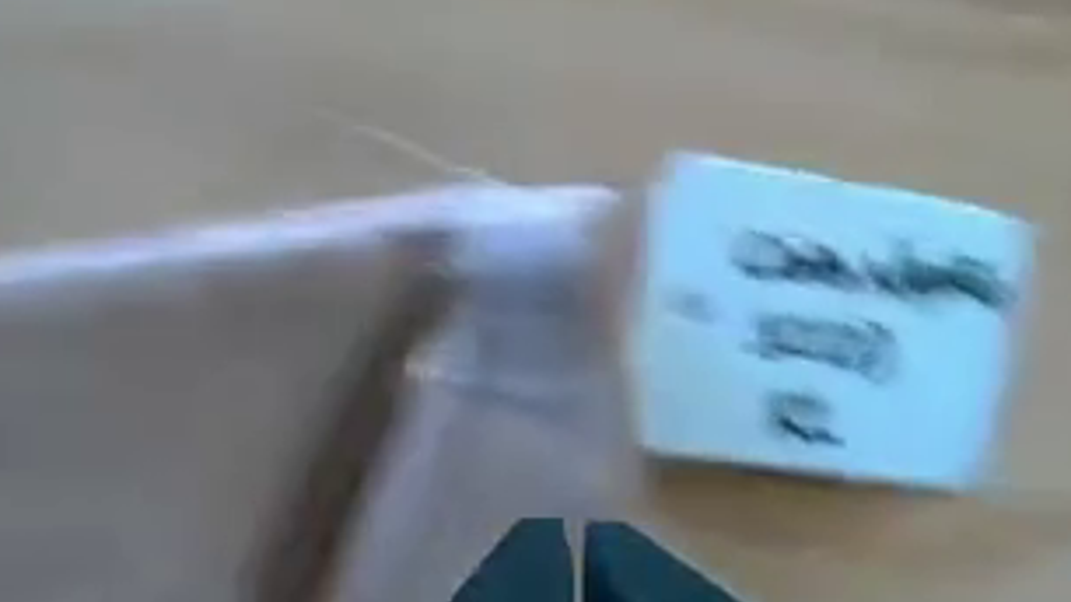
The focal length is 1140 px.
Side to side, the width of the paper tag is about 0.05 m.
